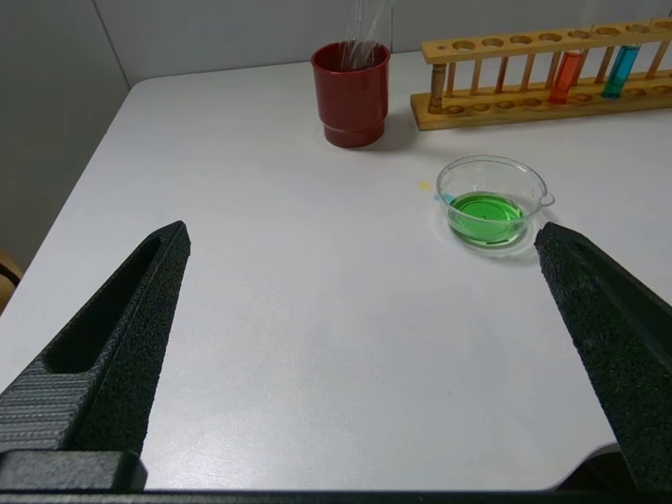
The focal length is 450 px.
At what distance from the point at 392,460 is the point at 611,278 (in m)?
0.210

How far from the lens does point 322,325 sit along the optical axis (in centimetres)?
34.1

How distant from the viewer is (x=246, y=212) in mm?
437

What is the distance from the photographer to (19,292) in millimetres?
388

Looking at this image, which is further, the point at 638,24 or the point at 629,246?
the point at 638,24

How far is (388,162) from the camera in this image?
0.469m

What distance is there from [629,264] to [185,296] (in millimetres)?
357

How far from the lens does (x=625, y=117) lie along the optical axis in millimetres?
489

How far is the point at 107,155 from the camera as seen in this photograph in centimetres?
52.4

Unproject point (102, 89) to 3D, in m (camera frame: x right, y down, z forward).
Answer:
(-0.373, -0.259, 0.706)

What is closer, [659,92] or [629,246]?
[629,246]

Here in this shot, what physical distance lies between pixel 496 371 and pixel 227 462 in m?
0.183

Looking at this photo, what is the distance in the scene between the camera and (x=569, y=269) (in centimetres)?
10.9

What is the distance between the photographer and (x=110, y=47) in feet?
2.155

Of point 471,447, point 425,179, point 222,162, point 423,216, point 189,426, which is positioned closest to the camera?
point 471,447

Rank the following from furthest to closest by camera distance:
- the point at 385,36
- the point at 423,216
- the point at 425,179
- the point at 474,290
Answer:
the point at 385,36
the point at 425,179
the point at 423,216
the point at 474,290

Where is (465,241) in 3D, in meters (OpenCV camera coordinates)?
(0.110, -0.009, 0.387)

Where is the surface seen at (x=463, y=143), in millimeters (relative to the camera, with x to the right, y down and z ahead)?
(135, -116, 480)

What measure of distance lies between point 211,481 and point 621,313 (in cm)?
25.6

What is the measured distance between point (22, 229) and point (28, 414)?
106.9 centimetres

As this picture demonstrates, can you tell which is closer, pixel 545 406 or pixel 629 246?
pixel 545 406

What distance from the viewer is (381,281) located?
0.366 meters

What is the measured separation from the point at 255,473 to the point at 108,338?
0.724ft
